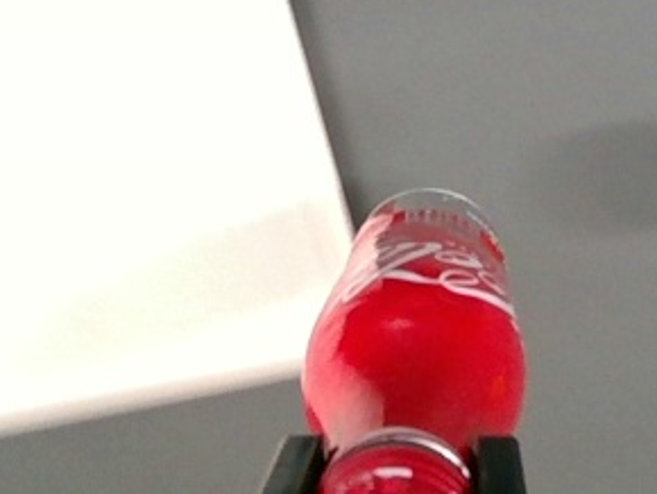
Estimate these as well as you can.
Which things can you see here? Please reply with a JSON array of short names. ["red Coke bottle", "black gripper fingers", "white flat object", "grey surface"]
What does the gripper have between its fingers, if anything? a red Coke bottle
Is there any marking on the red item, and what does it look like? white, curly script lettering
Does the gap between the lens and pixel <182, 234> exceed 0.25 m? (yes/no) yes
